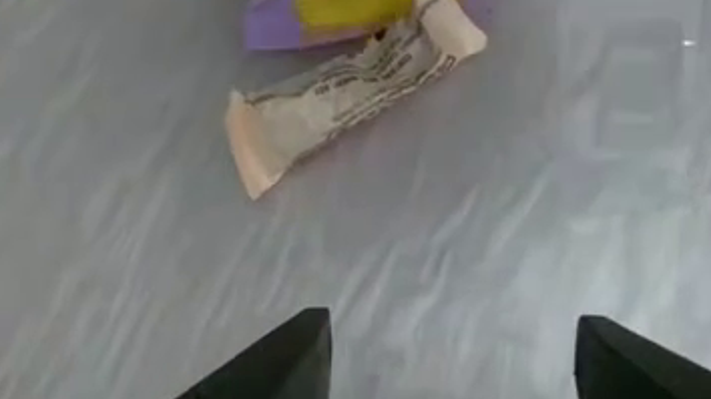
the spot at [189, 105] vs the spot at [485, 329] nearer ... The spot at [485, 329].
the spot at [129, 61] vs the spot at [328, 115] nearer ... The spot at [328, 115].
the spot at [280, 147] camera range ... 17.7 centimeters.
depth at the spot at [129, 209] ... 19.4 centimeters.
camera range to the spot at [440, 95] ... 19.0 centimeters.
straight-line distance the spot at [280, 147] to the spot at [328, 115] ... 1.5 centimeters.
